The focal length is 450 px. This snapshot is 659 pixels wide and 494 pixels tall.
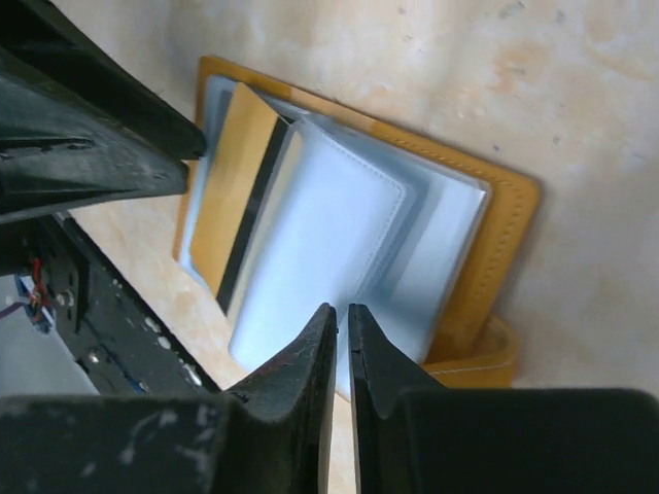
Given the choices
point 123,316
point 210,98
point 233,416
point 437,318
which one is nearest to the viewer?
point 233,416

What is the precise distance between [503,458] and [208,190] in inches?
7.39

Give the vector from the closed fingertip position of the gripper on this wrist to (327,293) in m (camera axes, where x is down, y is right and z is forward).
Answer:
(-0.005, -0.005, 0.005)

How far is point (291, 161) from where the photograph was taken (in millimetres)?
158

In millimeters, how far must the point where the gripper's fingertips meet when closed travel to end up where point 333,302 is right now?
6

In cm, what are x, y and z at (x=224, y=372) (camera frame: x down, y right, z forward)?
(6.9, -5.8, 25.0)

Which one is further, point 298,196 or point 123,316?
point 123,316

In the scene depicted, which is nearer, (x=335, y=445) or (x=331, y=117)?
(x=331, y=117)

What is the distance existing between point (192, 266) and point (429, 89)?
0.14 metres

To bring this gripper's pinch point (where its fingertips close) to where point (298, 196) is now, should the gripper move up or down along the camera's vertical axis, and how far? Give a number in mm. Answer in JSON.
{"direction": "up", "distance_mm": 39}

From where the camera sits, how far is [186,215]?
9.00 inches

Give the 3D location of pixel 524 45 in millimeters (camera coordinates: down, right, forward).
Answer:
(-54, 53, 116)

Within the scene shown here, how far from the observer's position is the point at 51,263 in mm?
362

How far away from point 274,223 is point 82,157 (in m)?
0.07

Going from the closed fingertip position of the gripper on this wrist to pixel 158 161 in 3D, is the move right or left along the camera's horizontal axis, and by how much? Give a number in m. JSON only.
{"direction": "left", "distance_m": 0.068}

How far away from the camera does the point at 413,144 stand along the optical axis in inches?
5.58

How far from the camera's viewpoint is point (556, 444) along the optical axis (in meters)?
0.03

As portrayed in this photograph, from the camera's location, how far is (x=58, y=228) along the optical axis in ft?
1.18

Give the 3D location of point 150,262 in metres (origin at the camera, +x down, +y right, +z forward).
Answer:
(0.010, -0.109, 0.280)

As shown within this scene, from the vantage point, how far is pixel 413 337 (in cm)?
14.4

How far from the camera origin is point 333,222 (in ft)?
0.49

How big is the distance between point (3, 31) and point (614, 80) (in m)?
0.21

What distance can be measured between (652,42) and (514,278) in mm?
68

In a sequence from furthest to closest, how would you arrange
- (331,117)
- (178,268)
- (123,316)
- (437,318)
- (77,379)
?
(77,379) > (123,316) > (178,268) > (331,117) > (437,318)

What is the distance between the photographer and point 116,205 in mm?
294

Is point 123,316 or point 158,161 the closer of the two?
point 158,161
